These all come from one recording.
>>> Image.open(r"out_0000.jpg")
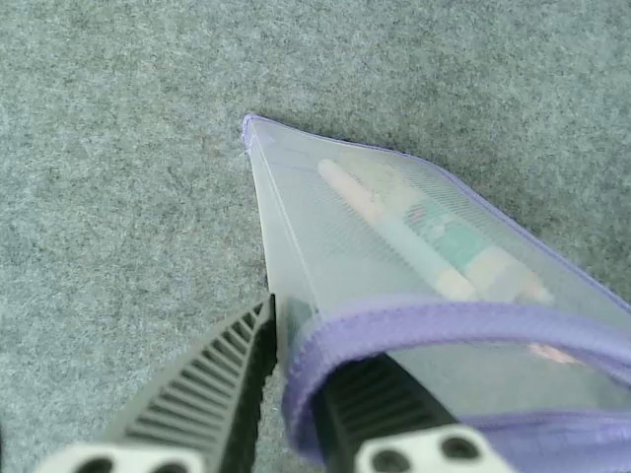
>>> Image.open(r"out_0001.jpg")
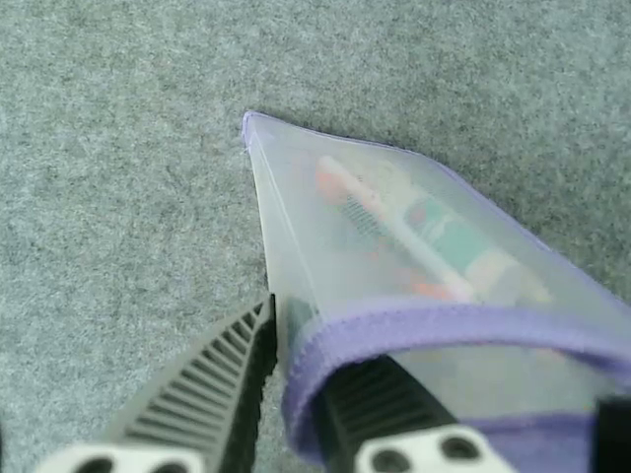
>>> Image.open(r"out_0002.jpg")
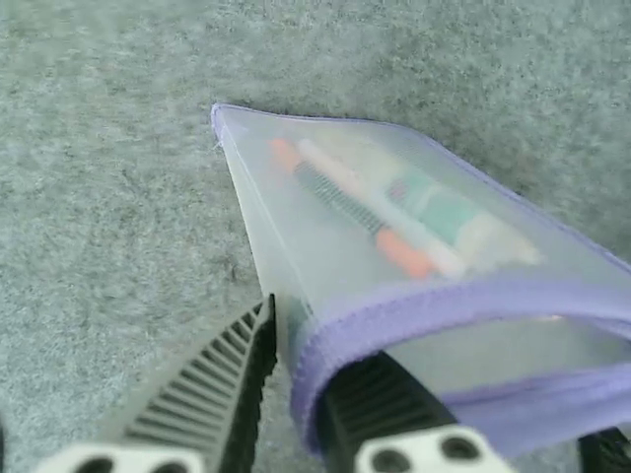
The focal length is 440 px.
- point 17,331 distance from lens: 26.5 cm
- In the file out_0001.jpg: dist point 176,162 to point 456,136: 18.5 cm
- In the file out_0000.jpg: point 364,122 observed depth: 29.5 cm
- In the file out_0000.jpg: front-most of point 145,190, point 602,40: point 145,190
